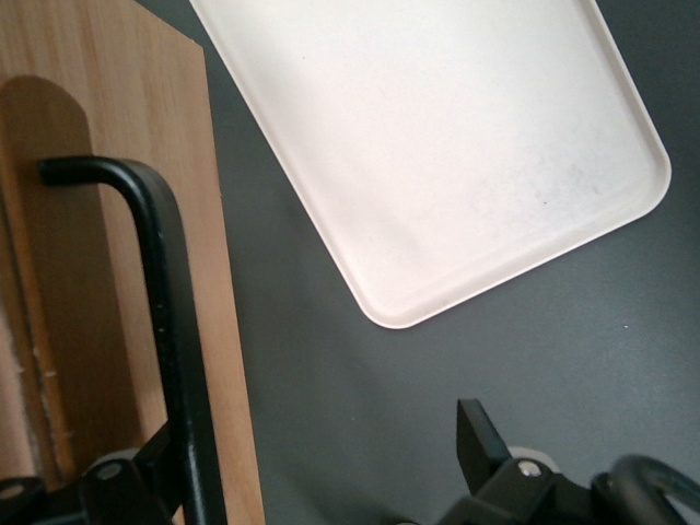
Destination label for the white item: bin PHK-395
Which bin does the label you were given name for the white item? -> PHK-395
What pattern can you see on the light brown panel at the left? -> Wood grain
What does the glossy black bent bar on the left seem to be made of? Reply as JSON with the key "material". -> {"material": "metal"}
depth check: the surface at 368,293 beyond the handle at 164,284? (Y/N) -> Y
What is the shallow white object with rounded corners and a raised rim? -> A tray
